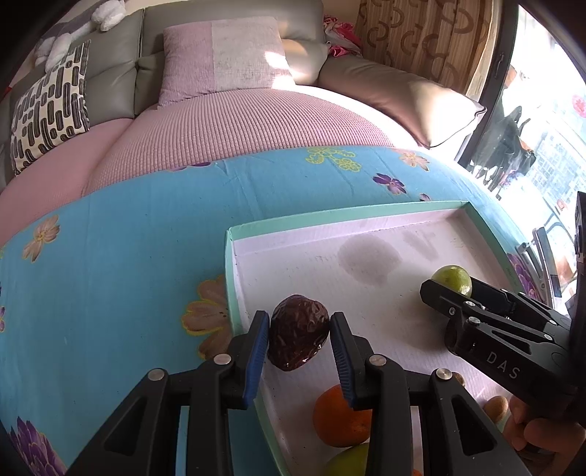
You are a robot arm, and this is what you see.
**Camera-to-spot at pixel (254, 68) range? Answer in centimetres. A rough figure will do.**
~46 cm

**How far is the spot at pixel (293, 352) from where the picture was taken? Answer in centimetres. A rough figure will do.**
~11 cm

**Is the spot at pixel (377, 101) or is the spot at pixel (410, 103) the farther one from the camera?**
The spot at pixel (377, 101)

**Give an estimate of the distance between the spot at pixel (410, 103) and the spot at pixel (416, 186). Answer in centimetres. A rough figure will do.**
~37 cm

**Find which of the spot at pixel (416, 186) and the spot at pixel (479, 343) lies farther from the camera.**
The spot at pixel (416, 186)

**Find out if the spot at pixel (427, 141) is farther than 18 cm from the camera**
Yes

